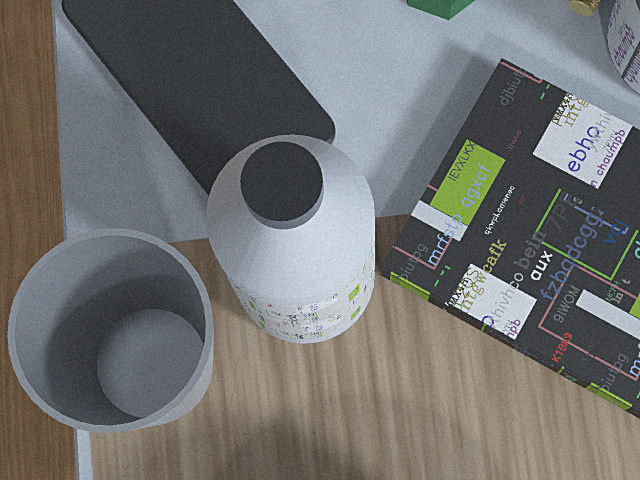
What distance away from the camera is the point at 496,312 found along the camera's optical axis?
633 mm

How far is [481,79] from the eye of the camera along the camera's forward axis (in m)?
0.678

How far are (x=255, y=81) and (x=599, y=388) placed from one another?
0.223 m

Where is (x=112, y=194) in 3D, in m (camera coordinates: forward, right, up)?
(0.672, -0.103, 0.023)

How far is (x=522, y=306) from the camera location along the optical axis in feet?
2.077

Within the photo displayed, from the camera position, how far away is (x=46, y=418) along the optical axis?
4.985 feet

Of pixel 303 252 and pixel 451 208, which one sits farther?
pixel 451 208

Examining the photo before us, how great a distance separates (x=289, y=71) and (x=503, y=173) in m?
0.118

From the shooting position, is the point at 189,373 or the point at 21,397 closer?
the point at 189,373

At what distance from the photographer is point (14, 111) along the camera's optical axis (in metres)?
1.601

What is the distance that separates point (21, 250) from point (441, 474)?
39.98 inches

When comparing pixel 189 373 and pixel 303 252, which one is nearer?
pixel 303 252

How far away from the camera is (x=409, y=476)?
2.086 feet

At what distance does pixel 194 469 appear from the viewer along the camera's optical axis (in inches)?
25.21

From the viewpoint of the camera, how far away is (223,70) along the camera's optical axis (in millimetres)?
676

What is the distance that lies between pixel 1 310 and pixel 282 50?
946 millimetres

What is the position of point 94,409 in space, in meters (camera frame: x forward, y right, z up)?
(0.599, -0.099, -0.075)
